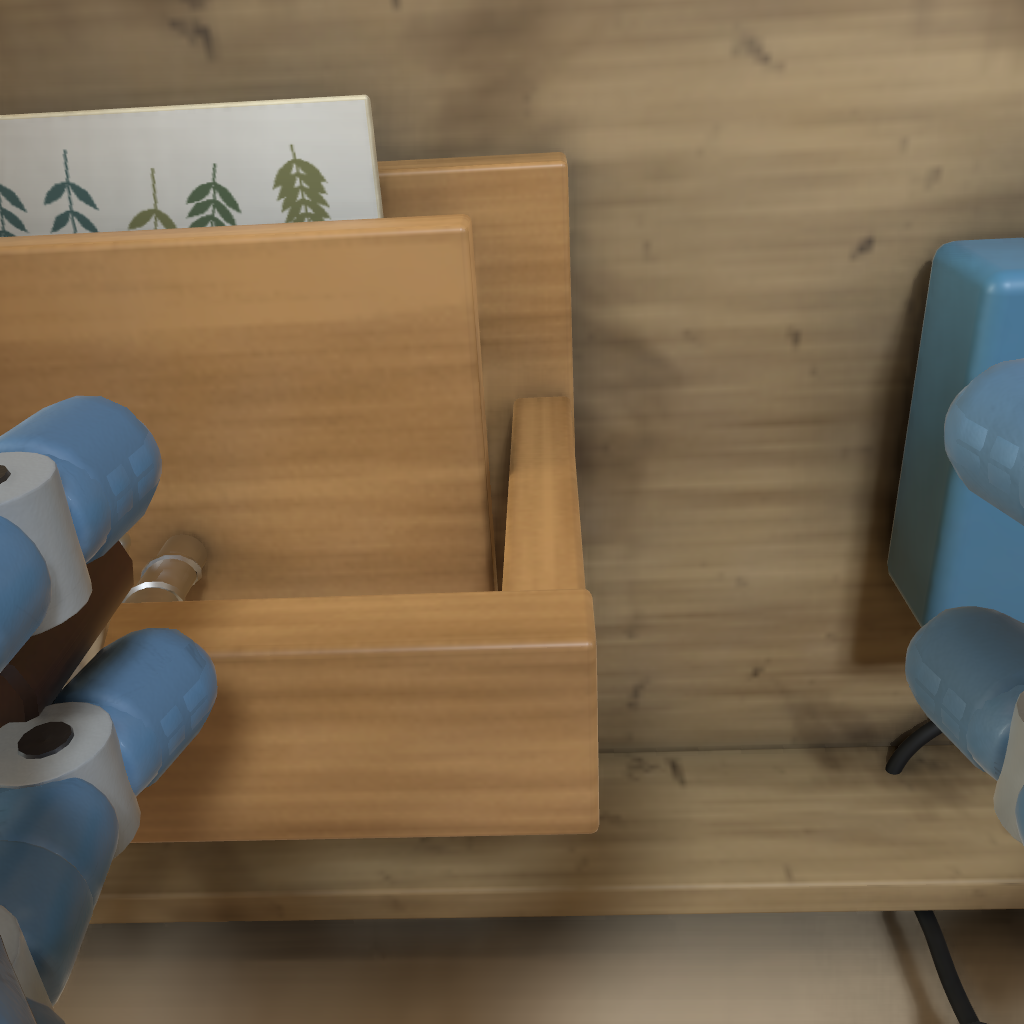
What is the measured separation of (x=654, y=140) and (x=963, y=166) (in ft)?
0.305

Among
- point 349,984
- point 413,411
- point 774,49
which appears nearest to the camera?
point 413,411

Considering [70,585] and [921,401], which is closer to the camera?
[70,585]

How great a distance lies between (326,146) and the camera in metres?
0.267

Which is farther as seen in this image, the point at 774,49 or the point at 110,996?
the point at 110,996

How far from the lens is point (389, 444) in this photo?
9.94 inches

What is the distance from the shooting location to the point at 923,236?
0.299 meters

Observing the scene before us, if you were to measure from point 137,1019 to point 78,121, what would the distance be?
0.306 m

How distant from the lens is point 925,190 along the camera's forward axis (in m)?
0.292

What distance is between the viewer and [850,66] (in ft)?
0.908

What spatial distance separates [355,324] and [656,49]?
0.124 metres

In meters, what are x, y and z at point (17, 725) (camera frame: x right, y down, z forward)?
(-0.064, 0.028, 0.125)

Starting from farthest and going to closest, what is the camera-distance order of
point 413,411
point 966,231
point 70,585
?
1. point 966,231
2. point 413,411
3. point 70,585

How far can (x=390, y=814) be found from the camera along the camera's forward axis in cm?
20.0

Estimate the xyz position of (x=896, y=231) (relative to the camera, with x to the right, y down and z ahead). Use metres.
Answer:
(0.119, -0.087, 0.298)

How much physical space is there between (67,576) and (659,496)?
25.7 centimetres

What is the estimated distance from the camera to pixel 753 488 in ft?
1.118

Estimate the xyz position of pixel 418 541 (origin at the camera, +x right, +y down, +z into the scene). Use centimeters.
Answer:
(-2.6, 0.8, 26.6)

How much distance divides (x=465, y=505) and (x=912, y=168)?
16.9 cm

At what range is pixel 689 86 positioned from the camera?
11.04 inches

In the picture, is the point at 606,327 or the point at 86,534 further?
the point at 606,327

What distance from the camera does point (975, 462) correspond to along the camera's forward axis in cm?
11.8

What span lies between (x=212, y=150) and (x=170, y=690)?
18.6 cm
